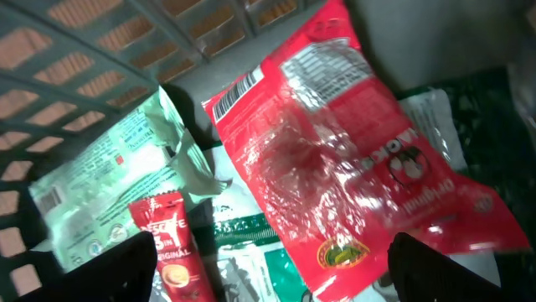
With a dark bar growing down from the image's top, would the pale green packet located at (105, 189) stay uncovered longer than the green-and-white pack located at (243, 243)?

No.

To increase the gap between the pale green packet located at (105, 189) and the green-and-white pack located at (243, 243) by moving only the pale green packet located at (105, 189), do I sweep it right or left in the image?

Left.

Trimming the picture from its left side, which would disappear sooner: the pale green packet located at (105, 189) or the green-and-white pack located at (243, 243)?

The pale green packet.

